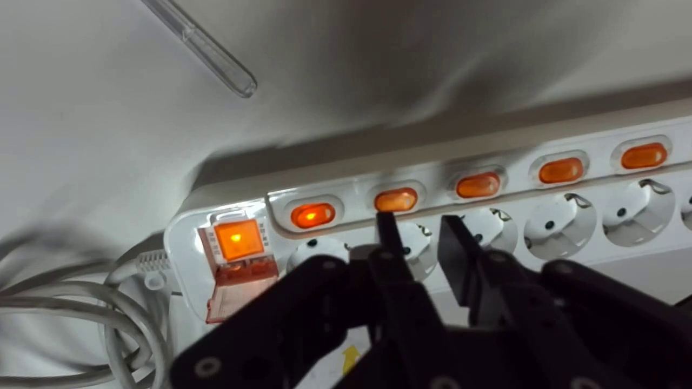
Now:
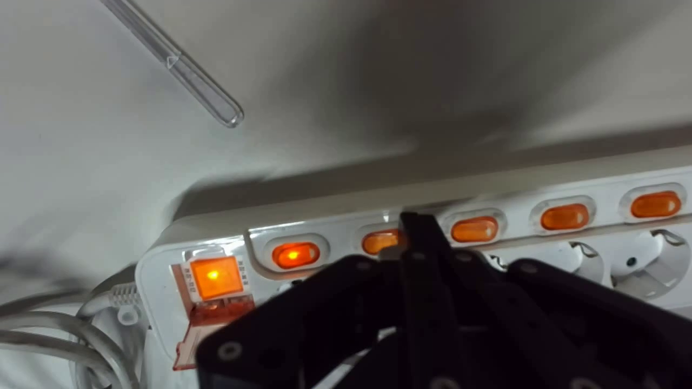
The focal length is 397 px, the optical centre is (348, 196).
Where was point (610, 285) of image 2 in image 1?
[602, 233]
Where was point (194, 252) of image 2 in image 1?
[218, 216]
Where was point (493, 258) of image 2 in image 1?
[495, 213]
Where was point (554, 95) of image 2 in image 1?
[549, 57]
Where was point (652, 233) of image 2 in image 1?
[640, 184]
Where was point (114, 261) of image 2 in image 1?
[139, 230]
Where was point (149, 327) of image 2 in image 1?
[173, 292]
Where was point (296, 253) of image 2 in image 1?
[313, 213]
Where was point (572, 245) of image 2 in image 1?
[567, 198]
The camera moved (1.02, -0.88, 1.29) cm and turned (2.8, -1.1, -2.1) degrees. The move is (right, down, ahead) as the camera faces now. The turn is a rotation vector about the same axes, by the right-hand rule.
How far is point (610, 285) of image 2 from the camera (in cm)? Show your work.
Match in image 1: (602, 233)
Lens distortion: small
Without the rotation = (602, 233) rotated by (-2.8, 1.1, 2.1) degrees = (613, 263)
Parallax in y = 263 − 285 = -22 px
Pixels from centre = 263 − 196 = 67 px
Depth = (focal length × move down − pixels from centre × move ahead) / parallax = (397 × (-0.88) − 67 × 1.29) / (-22) = (-349.36 − 86.43) / (-22) = -435.79 / (-22) = 19.8 cm
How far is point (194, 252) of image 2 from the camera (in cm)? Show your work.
Match in image 1: (218, 216)
Lens distortion: small
Without the rotation = (218, 216) rotated by (-2.8, 1.1, 2.1) degrees = (225, 231)
Parallax in x = 225 − 194 = 31 px
Pixels from centre = 225 − 348 = -123 px
Depth = (focal length × move right − pixels from centre × move ahead) / parallax = (397 × 1.02 − (-123) × 1.29) / 31 = (404.94 − (-158.67)) / 31 = 563.61 / 31 = 18.2 cm
